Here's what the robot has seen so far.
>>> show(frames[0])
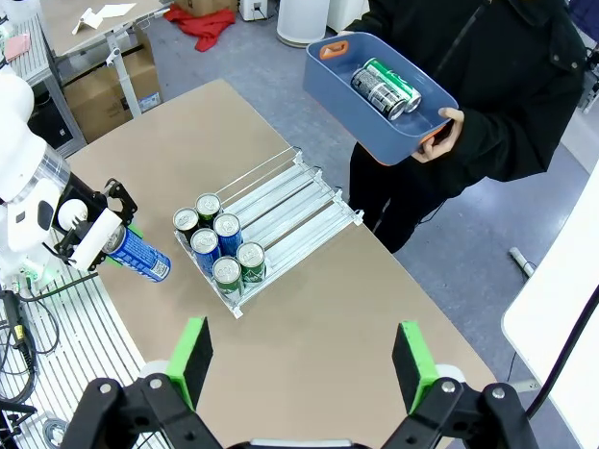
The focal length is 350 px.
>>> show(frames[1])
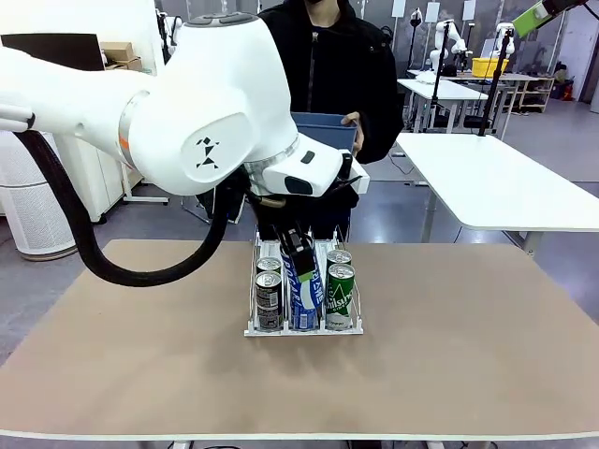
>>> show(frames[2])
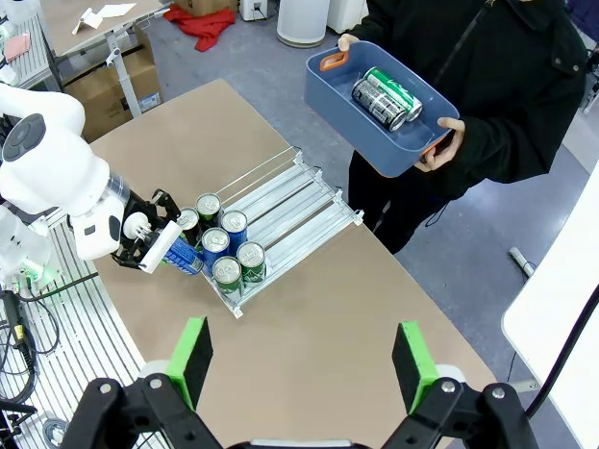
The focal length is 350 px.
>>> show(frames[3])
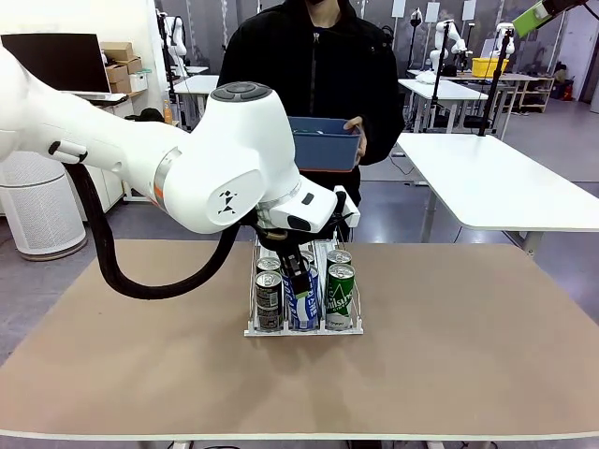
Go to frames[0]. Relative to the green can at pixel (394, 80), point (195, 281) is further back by 11 centimetres.
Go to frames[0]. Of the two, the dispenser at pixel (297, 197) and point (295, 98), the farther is point (295, 98).
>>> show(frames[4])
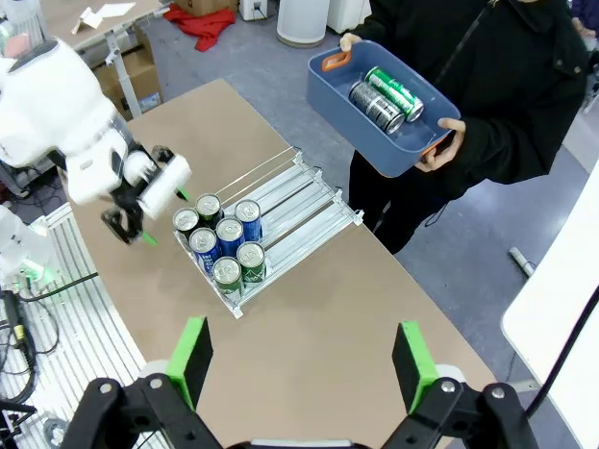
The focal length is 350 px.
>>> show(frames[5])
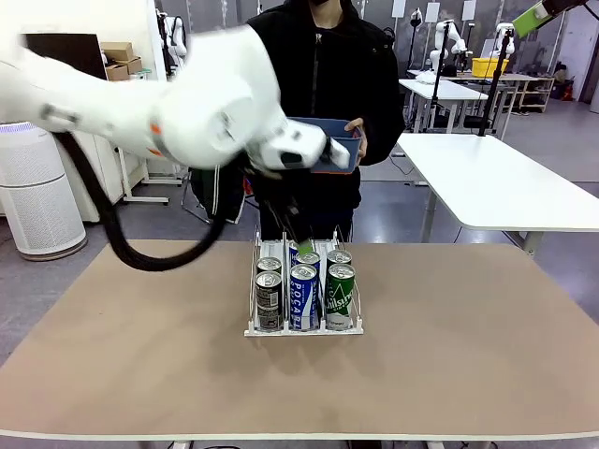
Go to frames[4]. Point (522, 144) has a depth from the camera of 61 centimetres.
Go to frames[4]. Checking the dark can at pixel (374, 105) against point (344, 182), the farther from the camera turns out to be point (344, 182).
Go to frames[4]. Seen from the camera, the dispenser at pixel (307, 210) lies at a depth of 84 centimetres.
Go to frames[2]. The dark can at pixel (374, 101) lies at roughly 62 centimetres from the camera.
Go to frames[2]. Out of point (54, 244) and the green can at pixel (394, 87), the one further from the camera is point (54, 244).
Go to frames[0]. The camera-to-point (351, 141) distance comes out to 214 centimetres.
